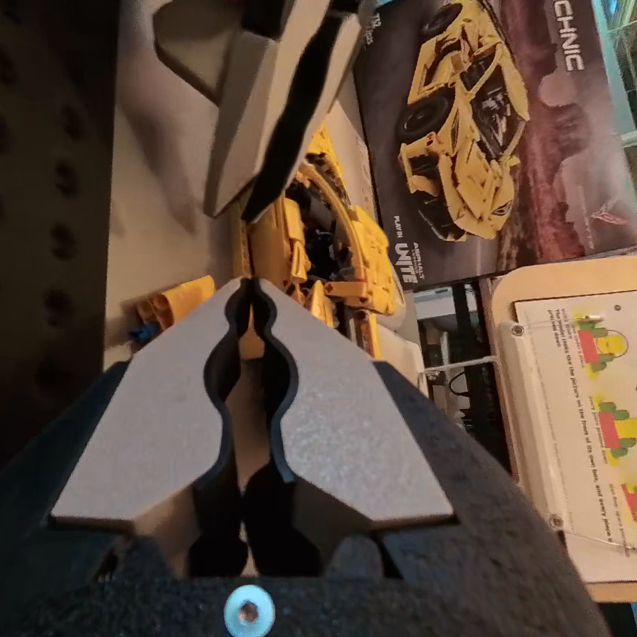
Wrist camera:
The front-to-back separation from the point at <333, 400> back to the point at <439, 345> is 407.2 centimeters.
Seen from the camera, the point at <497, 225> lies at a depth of 54.8 centimeters.
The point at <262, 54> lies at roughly 13.9 centimeters from the camera.
